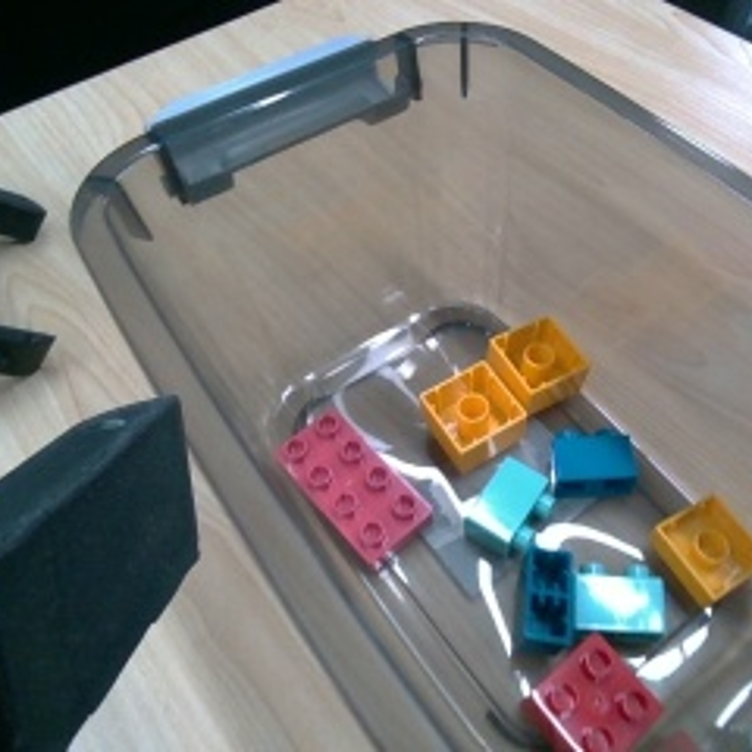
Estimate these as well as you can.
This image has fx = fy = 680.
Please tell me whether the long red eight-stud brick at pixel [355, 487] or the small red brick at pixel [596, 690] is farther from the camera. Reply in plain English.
Of the pair the long red eight-stud brick at pixel [355, 487] and the small red brick at pixel [596, 690], the one farther out is the long red eight-stud brick.
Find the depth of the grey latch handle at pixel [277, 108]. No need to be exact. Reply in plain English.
The depth of the grey latch handle at pixel [277, 108] is 23 centimetres.
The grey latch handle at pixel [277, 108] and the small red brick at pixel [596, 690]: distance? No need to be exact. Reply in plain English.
The distance of the grey latch handle at pixel [277, 108] from the small red brick at pixel [596, 690] is about 22 centimetres.
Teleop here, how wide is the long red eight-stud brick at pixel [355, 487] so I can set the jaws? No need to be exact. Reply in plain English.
Edge to edge, the long red eight-stud brick at pixel [355, 487] spans 3 centimetres.
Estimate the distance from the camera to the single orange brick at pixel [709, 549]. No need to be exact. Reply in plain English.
Relative to the camera, the single orange brick at pixel [709, 549] sits at a depth of 25 centimetres.
